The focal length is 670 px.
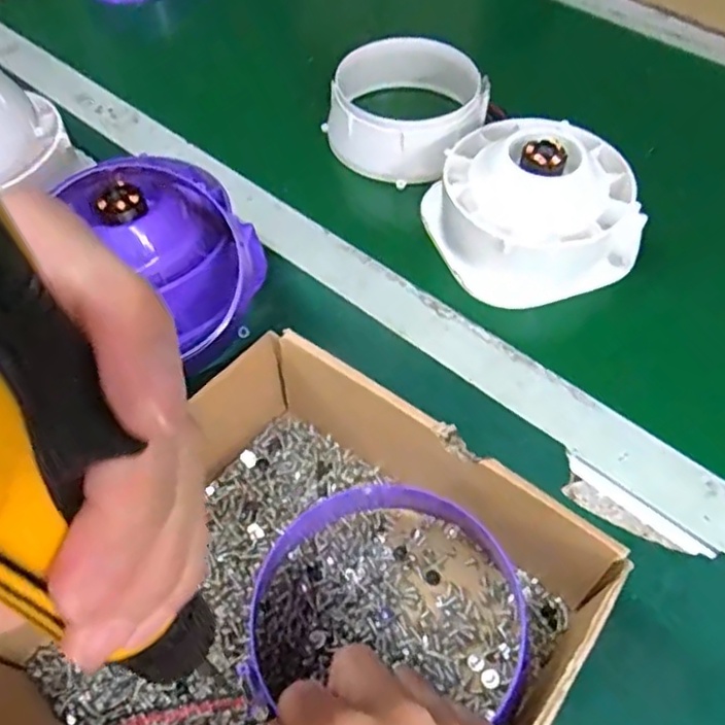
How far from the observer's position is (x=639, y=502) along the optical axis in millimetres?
365

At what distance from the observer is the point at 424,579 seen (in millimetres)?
336

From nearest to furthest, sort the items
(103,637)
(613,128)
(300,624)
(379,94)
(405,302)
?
(103,637) → (300,624) → (405,302) → (379,94) → (613,128)

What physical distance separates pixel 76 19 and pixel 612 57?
1.895 ft

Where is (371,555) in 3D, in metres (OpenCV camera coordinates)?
(0.004, 0.098, 0.341)

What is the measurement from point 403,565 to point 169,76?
0.761 meters

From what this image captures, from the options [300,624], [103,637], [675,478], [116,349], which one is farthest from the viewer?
[675,478]

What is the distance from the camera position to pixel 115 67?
83.8cm

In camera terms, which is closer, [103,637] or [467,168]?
[103,637]

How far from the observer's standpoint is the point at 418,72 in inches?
21.50

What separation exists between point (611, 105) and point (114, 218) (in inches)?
19.13

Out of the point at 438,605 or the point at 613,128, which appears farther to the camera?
the point at 613,128

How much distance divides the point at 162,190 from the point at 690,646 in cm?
38.9

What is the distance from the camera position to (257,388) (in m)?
0.363

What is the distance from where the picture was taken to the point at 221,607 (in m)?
0.329

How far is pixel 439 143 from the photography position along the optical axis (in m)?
0.497

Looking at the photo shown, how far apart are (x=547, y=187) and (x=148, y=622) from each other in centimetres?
38.0

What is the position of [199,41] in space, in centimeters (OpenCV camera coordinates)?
(-20.0, -39.3, 82.4)

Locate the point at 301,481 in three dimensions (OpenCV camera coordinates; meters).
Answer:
(-0.033, 0.065, 0.365)

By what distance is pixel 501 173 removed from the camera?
44.7cm

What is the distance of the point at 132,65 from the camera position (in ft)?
2.778

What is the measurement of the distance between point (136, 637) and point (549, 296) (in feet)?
1.243

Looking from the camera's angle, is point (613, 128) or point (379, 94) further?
point (613, 128)
